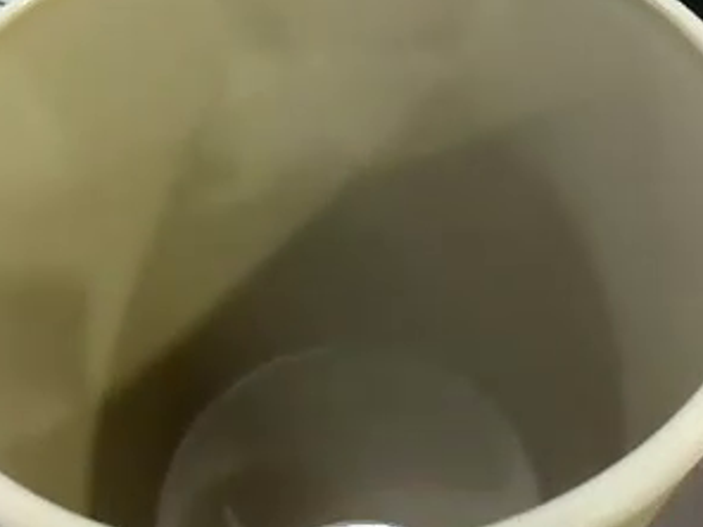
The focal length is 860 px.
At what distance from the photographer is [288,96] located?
4.76 inches

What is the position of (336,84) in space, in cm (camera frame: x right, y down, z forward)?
(-0.2, -2.5, 12.1)

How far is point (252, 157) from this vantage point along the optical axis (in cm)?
12.6

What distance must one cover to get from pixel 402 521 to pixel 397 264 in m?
0.06

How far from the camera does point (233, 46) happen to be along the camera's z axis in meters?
0.11

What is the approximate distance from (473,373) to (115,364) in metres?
0.06

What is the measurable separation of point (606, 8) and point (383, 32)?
0.107ft

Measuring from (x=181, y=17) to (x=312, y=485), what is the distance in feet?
0.31

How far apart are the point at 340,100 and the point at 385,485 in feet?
0.26

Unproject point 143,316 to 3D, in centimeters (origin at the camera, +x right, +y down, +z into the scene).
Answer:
(-3.1, 0.8, 12.8)

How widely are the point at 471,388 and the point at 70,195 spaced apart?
78 millimetres

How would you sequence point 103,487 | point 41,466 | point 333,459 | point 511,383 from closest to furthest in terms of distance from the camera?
point 41,466
point 103,487
point 511,383
point 333,459

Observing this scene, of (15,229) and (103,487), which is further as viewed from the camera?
(103,487)

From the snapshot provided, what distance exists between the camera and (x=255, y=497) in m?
0.16

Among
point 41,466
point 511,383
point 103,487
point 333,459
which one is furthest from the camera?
point 333,459

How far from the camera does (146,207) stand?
12.0 cm

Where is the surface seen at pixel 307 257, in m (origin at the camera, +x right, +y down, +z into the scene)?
(-0.007, -0.001, 0.140)

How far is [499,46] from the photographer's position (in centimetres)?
10.9

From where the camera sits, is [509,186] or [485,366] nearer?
[509,186]

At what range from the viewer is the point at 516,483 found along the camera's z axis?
14.7 cm

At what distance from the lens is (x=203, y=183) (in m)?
0.12

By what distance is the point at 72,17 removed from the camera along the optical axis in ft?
0.32

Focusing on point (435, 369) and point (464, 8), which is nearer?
point (464, 8)
